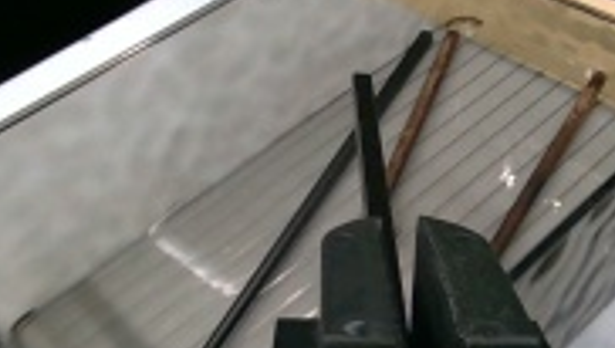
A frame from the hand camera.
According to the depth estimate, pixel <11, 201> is 0.25 meters from the camera.
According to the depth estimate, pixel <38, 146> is 0.25 meters from the camera.
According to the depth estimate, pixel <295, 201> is 0.29 meters from the camera.
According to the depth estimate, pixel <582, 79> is 0.32 meters from the camera.
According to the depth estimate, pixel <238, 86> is 0.29 meters from the camera.
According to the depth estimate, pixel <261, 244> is 0.28 meters from the camera.
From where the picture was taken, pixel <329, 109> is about 0.33 meters away.
